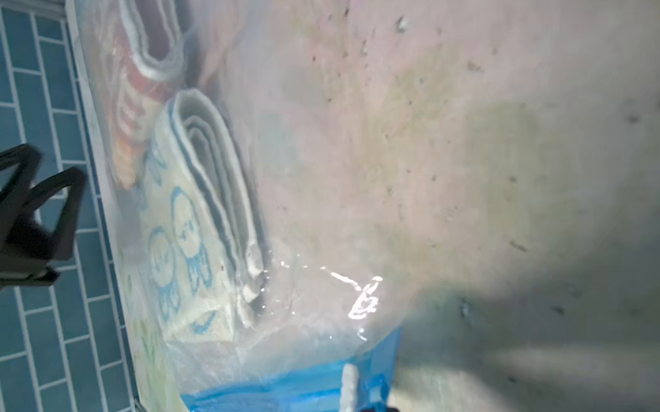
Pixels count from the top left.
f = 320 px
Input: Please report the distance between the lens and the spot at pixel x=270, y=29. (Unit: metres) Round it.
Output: 0.17 metres
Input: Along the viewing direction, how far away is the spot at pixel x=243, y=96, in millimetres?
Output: 193 millimetres
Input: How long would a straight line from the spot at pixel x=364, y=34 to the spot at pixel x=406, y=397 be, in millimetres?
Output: 128 millimetres
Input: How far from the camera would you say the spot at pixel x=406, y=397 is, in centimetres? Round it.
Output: 11 centimetres
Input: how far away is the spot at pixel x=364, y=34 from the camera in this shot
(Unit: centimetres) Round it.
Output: 12 centimetres
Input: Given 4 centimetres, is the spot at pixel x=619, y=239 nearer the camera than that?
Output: no
